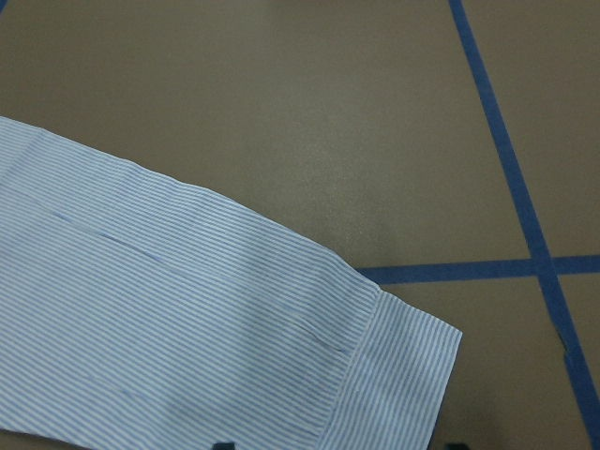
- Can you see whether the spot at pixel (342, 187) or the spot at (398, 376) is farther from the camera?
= spot at pixel (342, 187)
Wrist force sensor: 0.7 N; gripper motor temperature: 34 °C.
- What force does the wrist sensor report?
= The wrist sensor reports a force of 0.7 N.
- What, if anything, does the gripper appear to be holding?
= The gripper does not appear to be holding anything, although it cannot be determined whether its barely visible tips are touching anything.
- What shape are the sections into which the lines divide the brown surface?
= The sections appear to be four-sided, roughly rectangular in shape.
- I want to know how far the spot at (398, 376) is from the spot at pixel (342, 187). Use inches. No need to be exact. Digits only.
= 4
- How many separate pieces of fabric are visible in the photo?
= One piece of fabric is visible.
